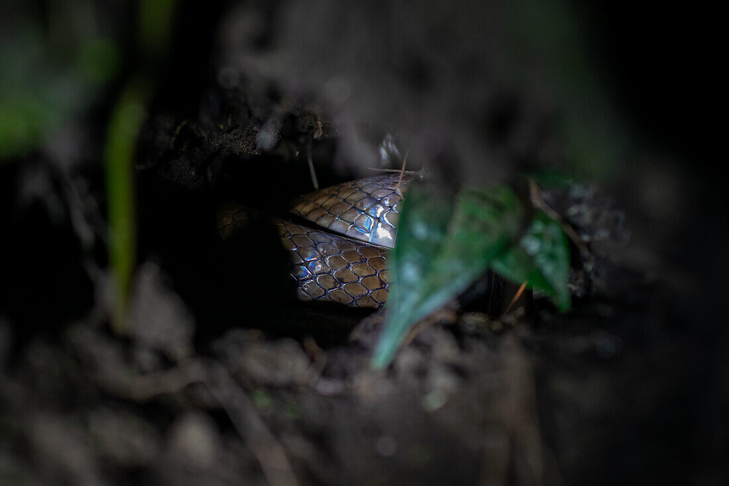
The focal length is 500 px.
### Give the 3D distance separating pixel column 29, row 270 and the thin stick near column 555, row 217.
A: 57mm B: 29mm C: 227mm D: 114mm
C: 227mm

### am i right that the thin stick near column 555, row 217 is further from camera than pixel column 582, row 93
A: Yes B: No
A: Yes

### How far off is pixel column 457, row 180 from whoever took this picture?
A: 95mm B: 209mm C: 141mm D: 64mm
B: 209mm

### what is distance between pixel column 699, row 293 and pixel column 457, row 180
A: 68mm B: 97mm
B: 97mm

### Could you estimate how far pixel column 29, row 270 is from the camera?
A: 102mm B: 218mm
B: 218mm

### How far is pixel column 699, row 293 from where the picture was taken?
A: 114mm B: 182mm
B: 182mm

